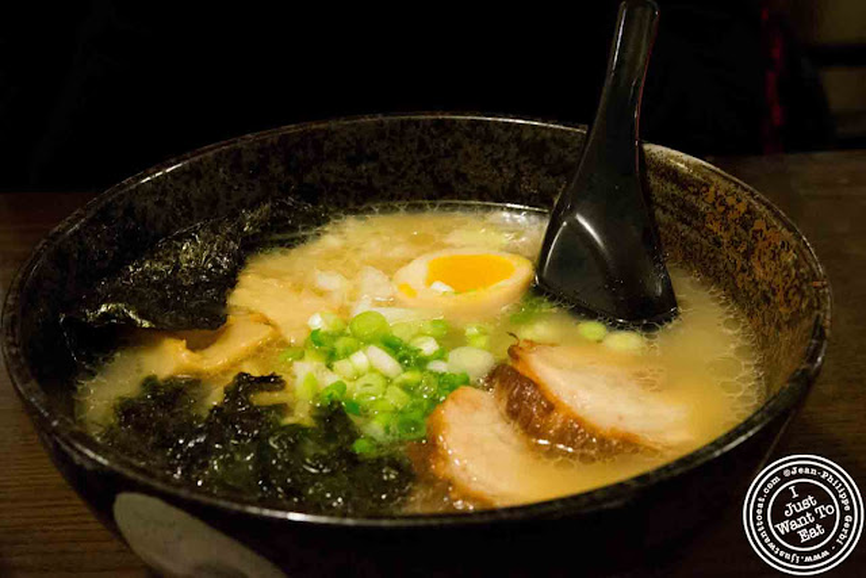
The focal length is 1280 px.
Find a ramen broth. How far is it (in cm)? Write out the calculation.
Pixel: (456, 322)
Opposite edges: (88, 376), (759, 371)
Span in pixels = sqrt((759 - 88)^2 + (376 - 371)^2) = 671 px
True span ≈ 22.6 cm
Depth = focal length * true span / span in pixels = 1280 * 22.6 / 671 = 43.1 cm
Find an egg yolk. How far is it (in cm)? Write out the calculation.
Pixel: (468, 271)
Opposite edges: (428, 272), (513, 270)
Span in pixels = sqrt((513 - 428)^2 + (272 - 270)^2) = 85 px
True span ≈ 3.1 cm
Depth = focal length * true span / span in pixels = 1280 * 3.1 / 85 = 46.7 cm
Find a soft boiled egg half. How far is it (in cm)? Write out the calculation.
Pixel: (464, 282)
Opposite edges: (395, 284), (531, 278)
Span in pixels = sqrt((531 - 395)^2 + (284 - 278)^2) = 136 px
True span ≈ 4.9 cm
Depth = focal length * true span / span in pixels = 1280 * 4.9 / 136 = 46.1 cm
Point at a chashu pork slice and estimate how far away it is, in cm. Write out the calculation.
Pixel: (590, 399)
Opposite edges: (491, 376), (688, 424)
Span in pixels = sqrt((688 - 491)^2 + (424 - 376)^2) = 203 px
True span ≈ 6.1 cm
Depth = focal length * true span / span in pixels = 1280 * 6.1 / 203 = 38.5 cm
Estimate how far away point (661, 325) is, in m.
0.44
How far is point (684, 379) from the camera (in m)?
0.41
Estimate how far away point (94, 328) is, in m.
0.42
